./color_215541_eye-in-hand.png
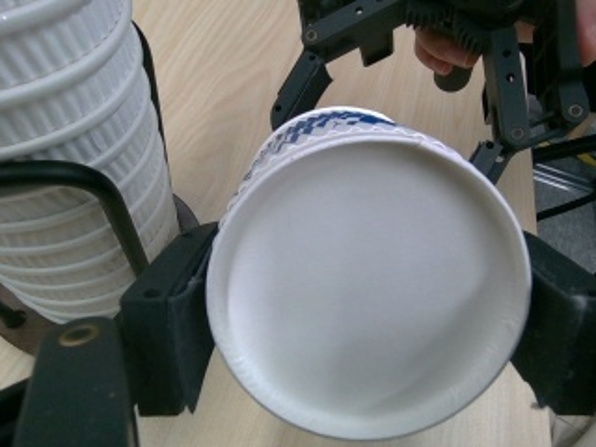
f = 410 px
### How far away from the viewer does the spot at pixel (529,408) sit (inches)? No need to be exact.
8 inches

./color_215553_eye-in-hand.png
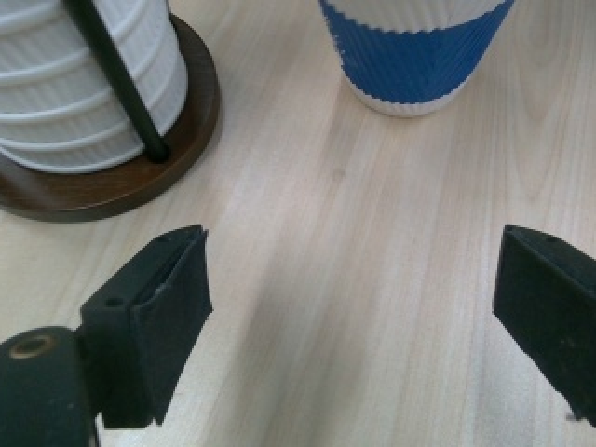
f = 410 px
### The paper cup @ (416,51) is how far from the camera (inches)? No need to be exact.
5 inches

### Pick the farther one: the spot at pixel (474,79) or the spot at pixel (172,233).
the spot at pixel (474,79)

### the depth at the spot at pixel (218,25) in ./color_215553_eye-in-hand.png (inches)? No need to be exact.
8 inches

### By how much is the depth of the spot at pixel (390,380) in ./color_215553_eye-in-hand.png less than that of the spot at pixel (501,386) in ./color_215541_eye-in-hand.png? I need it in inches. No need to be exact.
3 inches

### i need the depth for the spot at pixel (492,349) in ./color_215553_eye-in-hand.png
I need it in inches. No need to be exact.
5 inches

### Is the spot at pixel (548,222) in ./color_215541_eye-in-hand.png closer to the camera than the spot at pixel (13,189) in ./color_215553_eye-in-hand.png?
no

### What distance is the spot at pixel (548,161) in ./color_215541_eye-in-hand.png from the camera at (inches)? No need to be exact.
52 inches

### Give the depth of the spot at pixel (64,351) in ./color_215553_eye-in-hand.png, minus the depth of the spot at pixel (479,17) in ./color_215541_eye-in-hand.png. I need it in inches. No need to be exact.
-4 inches

